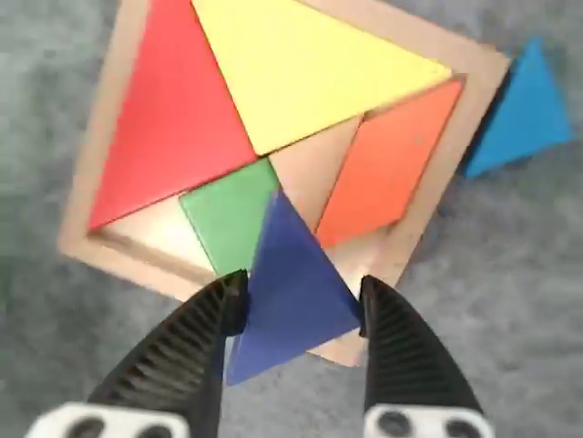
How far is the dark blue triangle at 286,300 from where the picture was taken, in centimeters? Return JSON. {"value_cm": 11.7}
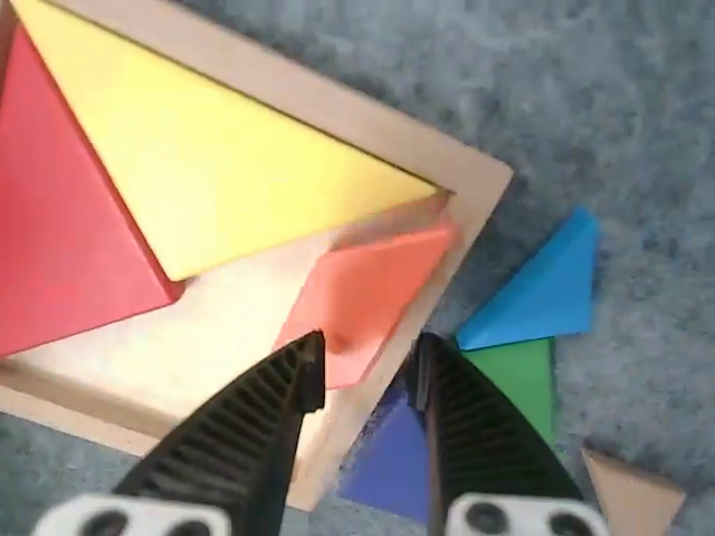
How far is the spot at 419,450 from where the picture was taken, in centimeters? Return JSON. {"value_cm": 14.8}
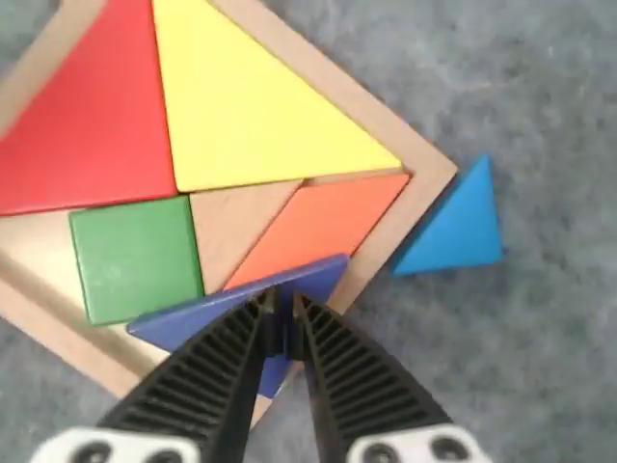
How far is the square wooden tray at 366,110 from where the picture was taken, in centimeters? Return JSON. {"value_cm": 13.2}
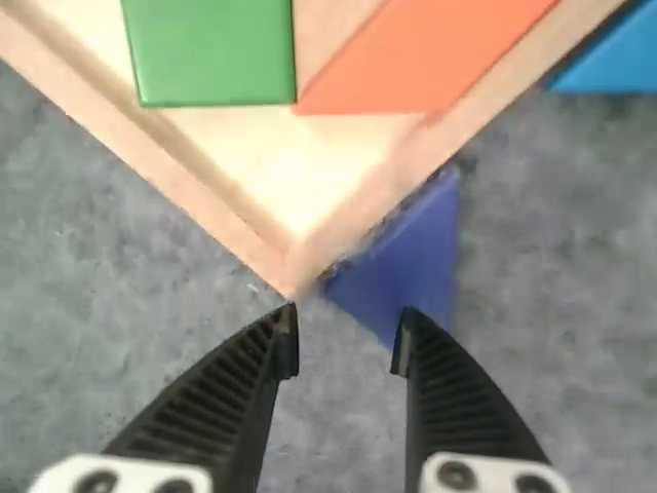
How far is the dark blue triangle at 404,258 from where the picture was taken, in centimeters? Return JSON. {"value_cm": 11.9}
